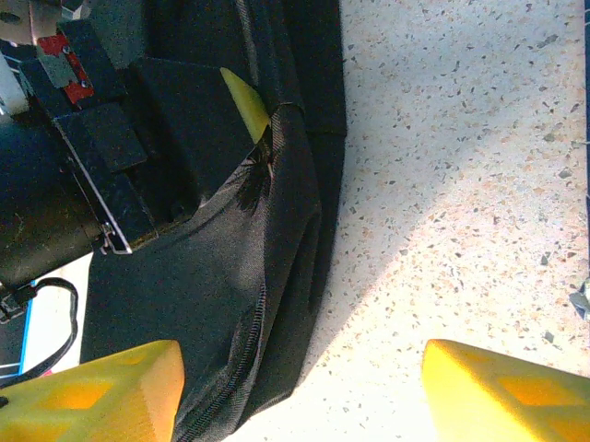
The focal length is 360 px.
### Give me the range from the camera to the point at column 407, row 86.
20.0 cm

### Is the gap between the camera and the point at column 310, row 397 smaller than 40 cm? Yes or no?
Yes

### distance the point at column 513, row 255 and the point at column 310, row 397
14.1 cm

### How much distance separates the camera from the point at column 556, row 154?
15.2 cm

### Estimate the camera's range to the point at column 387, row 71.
20.9 cm

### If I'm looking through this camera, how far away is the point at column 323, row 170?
21.6 cm

